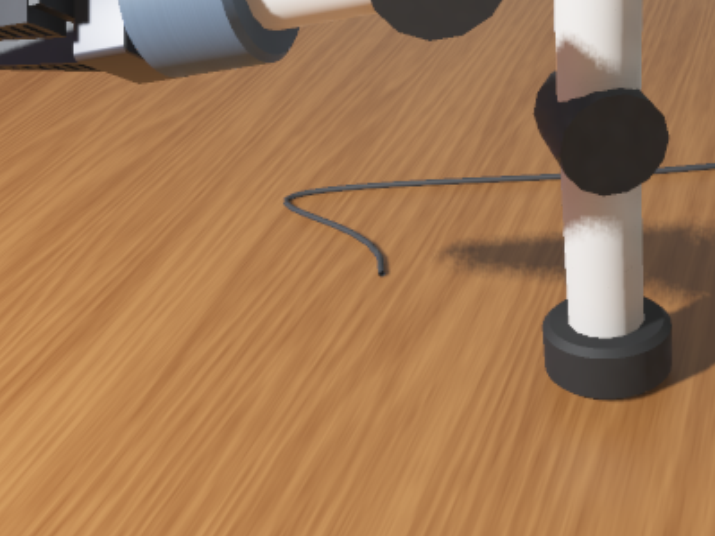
The estimated depth of the spot at pixel (0,501) from the camera is 63.7 centimetres.
The distance between the lens and the spot at pixel (531,11) is 128.8 centimetres.
The spot at pixel (583,346) appears at a camera distance of 63.4 centimetres.
Seen from the camera, the spot at pixel (101,42) lies at a depth of 46.1 centimetres.
The spot at pixel (549,233) and the spot at pixel (622,352) differ in depth, and the closer of them is the spot at pixel (622,352).
Relative to the camera, the spot at pixel (551,282) sits at a depth of 76.7 centimetres.
